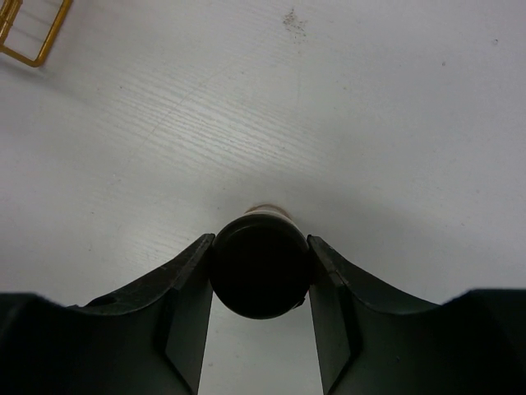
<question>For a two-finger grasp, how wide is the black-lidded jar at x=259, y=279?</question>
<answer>Roughly 3.8 cm.</answer>
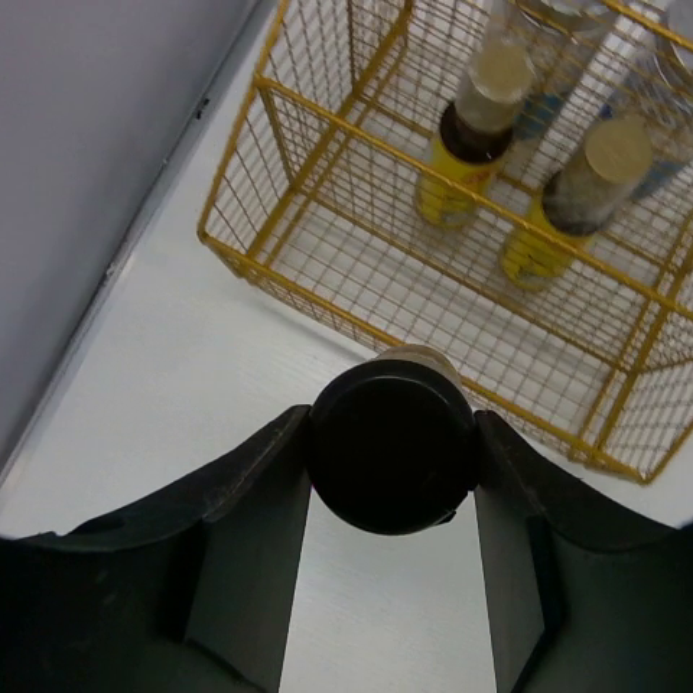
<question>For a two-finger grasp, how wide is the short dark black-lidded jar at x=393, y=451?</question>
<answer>Roughly 4.1 cm.</answer>
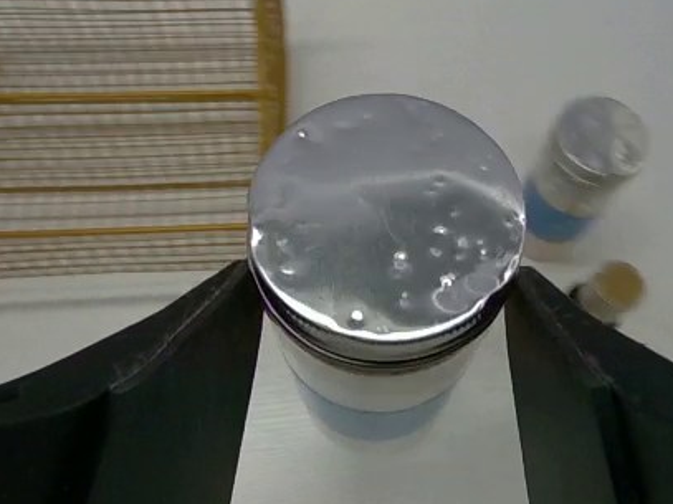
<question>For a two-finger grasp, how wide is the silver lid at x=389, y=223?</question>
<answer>Roughly 5.4 cm.</answer>
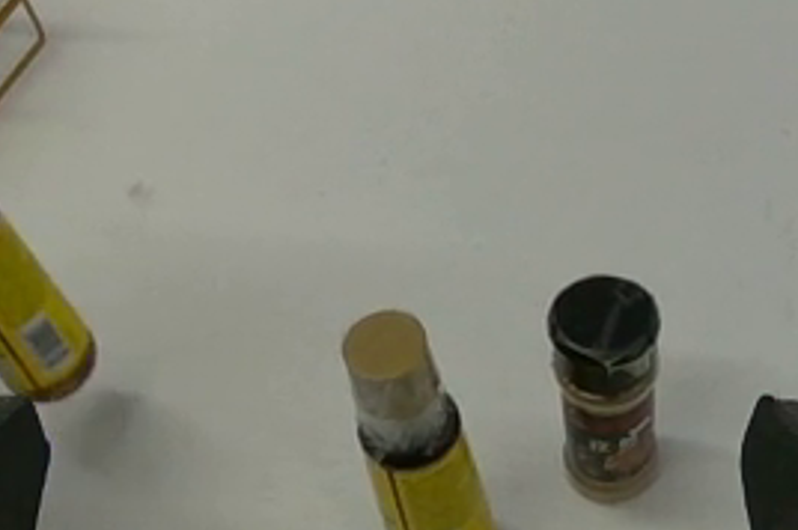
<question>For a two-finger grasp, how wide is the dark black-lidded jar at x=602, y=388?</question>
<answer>Roughly 3.5 cm.</answer>
